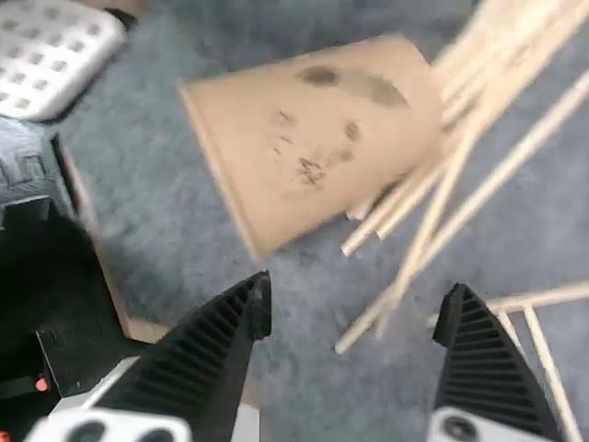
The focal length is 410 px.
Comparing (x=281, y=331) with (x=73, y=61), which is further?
(x=281, y=331)

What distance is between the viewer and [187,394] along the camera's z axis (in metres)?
0.09

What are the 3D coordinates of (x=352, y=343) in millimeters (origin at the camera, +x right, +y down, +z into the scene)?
(26, 66, 224)

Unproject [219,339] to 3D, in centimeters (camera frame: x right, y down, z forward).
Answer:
(-2.0, 2.9, 10.1)

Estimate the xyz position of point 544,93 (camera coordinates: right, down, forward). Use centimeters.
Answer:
(12.1, -6.5, 21.0)

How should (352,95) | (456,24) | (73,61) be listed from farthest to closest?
(456,24) > (73,61) > (352,95)

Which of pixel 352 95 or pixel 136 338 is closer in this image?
pixel 352 95

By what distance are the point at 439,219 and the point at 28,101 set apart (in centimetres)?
19.6

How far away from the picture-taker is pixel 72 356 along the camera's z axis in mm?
201

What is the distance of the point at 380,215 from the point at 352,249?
23 mm

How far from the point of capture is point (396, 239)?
21.5 cm

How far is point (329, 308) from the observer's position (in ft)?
0.72

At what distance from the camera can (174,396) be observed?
0.278 feet

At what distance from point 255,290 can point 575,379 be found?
0.751 ft

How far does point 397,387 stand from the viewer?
231 millimetres

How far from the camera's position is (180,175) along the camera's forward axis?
7.69 inches

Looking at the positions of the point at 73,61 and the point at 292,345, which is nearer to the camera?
the point at 73,61

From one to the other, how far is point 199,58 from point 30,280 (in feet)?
0.42

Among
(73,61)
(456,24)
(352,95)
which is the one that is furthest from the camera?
(456,24)

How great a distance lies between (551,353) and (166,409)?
0.24 m

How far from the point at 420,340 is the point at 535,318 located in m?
0.07

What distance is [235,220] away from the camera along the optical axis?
0.20 meters

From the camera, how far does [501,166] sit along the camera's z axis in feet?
0.70
